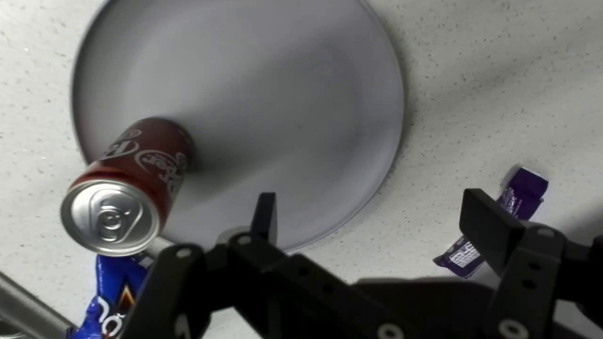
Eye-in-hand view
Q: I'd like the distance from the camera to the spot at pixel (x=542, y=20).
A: 0.295 m.
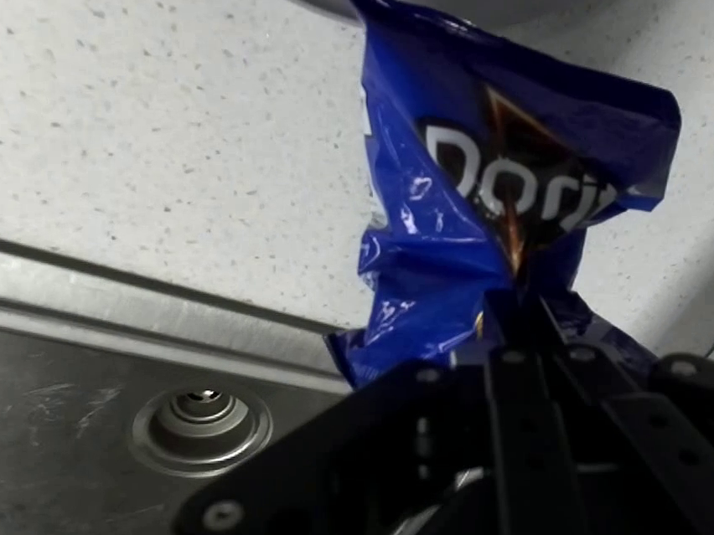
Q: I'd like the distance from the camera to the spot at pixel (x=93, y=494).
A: 0.552 m.
